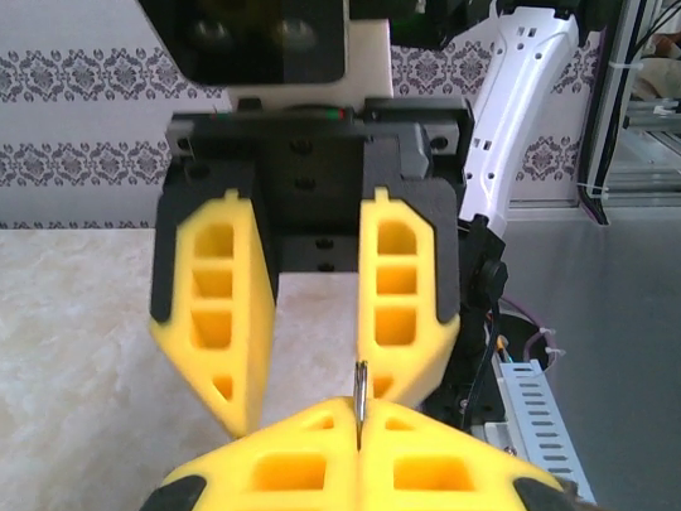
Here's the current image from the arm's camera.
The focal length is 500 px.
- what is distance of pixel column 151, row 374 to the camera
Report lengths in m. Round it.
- approximately 0.49 m
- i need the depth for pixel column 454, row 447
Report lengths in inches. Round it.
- approximately 3 in
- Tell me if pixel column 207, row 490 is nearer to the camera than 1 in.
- no
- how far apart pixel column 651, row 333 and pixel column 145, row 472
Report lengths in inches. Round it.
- approximately 20 in
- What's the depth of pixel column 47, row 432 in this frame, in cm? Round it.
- approximately 44 cm
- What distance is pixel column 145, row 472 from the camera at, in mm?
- approximately 401 mm
